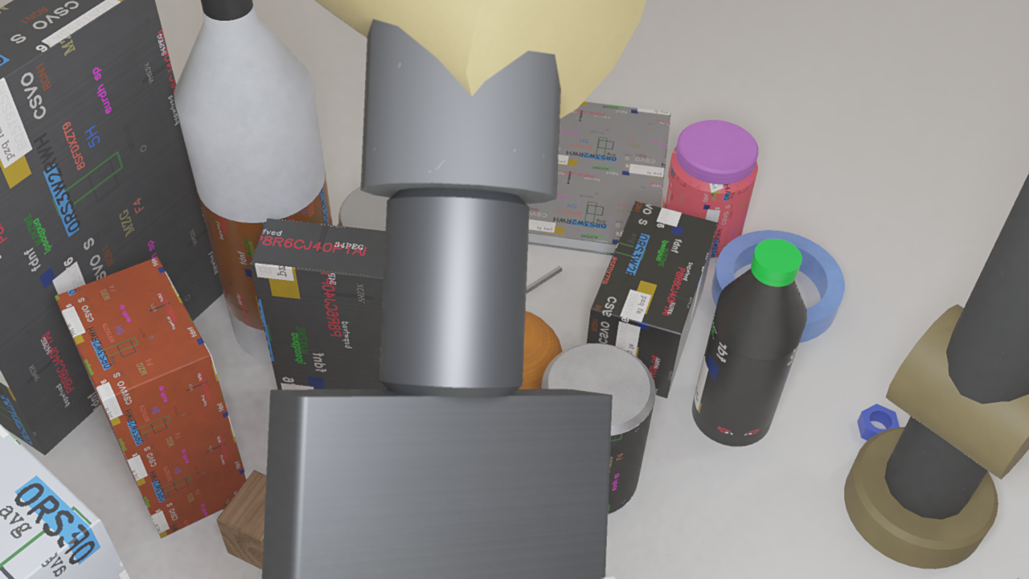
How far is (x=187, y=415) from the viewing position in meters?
0.694

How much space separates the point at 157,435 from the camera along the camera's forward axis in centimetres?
69.1

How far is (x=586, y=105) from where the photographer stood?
106.0 cm

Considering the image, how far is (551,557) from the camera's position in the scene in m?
0.332

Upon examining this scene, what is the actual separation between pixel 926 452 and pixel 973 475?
0.033 m

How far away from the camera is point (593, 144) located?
3.358 ft

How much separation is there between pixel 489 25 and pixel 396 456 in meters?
0.117

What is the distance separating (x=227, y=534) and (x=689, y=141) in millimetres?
460

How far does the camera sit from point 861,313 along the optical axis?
916mm

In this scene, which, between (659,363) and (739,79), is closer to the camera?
(659,363)

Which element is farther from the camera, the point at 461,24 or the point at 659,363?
the point at 659,363

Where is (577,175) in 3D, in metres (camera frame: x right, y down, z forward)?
(0.056, -0.101, 0.995)

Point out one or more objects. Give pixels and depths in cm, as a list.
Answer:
- book (601,176): 99.5 cm
- box (653,289): 82.3 cm

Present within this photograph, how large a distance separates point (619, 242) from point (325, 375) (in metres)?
0.245

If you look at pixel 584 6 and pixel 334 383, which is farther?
pixel 334 383

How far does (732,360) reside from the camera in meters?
0.760

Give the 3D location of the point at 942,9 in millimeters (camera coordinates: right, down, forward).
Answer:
(459, -301, 1204)

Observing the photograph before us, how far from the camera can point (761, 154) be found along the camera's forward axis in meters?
1.042
